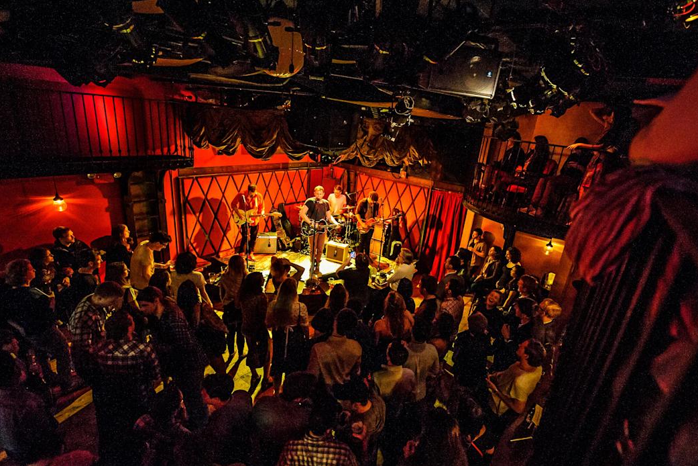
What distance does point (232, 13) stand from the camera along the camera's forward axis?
2.52 m

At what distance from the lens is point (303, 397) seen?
2597 mm

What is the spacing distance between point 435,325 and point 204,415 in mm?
2844

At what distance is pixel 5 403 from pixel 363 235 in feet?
26.6

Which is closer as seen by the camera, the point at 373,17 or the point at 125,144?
the point at 373,17

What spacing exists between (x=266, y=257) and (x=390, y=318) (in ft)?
21.7

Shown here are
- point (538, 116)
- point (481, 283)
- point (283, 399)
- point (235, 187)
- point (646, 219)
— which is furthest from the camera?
point (235, 187)

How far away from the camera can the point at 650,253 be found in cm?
89

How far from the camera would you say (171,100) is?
6.53m

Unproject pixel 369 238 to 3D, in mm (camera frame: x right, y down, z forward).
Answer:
(596, 163, 9876)

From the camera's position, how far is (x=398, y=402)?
306 cm

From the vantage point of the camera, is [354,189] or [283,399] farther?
[354,189]

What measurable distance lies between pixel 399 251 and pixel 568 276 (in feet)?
14.6

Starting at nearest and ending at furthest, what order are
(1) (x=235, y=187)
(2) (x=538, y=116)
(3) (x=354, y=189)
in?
(2) (x=538, y=116)
(1) (x=235, y=187)
(3) (x=354, y=189)

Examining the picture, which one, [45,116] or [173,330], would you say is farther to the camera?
[45,116]

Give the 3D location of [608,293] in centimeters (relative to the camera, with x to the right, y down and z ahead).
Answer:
(83, 19, 107)

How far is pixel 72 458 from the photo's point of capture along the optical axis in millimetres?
2336

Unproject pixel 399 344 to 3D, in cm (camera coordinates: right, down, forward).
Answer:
(45, 102, 299)

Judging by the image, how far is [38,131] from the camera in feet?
16.9

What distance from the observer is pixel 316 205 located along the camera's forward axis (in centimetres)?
757

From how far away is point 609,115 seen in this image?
4.69 metres

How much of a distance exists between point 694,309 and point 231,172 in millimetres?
9274

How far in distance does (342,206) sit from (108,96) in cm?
570
